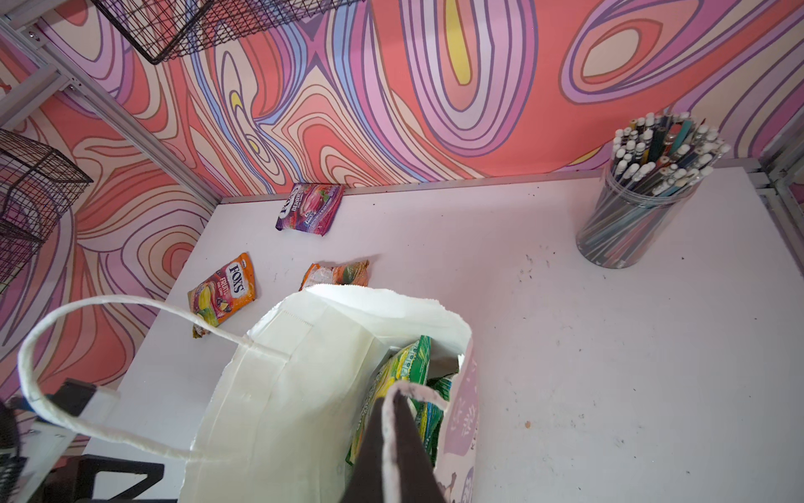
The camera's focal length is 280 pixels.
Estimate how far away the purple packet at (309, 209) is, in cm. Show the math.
Actual size ~ 11.9 cm
Endpoints: (307, 231), (313, 183)
Size in the image = sqrt((313 - 307)**2 + (231 - 183)**2) = 48 px
Depth = focal length * actual size / size in the image = 280 * 11.9 / 48 = 69.4 cm
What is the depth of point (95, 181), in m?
0.615
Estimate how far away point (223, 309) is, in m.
0.577
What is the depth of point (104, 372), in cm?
63.2
